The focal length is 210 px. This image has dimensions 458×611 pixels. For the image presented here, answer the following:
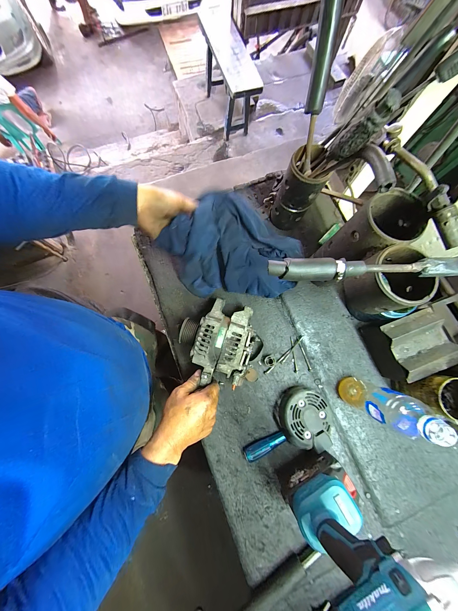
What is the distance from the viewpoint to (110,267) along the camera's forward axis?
1371mm

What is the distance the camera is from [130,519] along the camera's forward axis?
0.921 feet

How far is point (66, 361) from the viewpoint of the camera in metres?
0.207

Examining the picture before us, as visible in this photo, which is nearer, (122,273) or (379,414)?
(379,414)

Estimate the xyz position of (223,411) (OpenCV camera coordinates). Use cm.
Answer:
(-1.2, 23.5, 46.7)

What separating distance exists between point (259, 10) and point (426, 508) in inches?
110.73

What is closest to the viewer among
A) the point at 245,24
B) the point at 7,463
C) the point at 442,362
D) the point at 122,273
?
the point at 7,463

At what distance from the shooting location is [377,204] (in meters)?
0.347

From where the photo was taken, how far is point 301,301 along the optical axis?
0.512m

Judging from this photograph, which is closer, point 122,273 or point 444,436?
point 444,436

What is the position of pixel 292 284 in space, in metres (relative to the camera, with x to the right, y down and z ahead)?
(0.148, -0.049, 0.488)

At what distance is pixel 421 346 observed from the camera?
42.3 centimetres

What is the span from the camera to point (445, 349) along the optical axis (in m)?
0.412

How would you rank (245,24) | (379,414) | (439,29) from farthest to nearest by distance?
(245,24), (379,414), (439,29)

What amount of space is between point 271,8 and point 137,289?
2.222 m

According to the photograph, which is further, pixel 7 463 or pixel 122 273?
pixel 122 273

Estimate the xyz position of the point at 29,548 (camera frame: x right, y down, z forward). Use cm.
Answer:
(-17.8, 21.6, 18.7)

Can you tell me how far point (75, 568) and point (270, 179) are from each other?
2.561 ft

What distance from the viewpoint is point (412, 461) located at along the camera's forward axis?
452 millimetres

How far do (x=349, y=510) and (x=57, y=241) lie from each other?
173.1 centimetres

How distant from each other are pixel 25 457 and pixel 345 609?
31.9 cm

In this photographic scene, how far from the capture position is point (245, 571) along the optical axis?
400 millimetres

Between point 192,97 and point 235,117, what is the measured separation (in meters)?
0.505
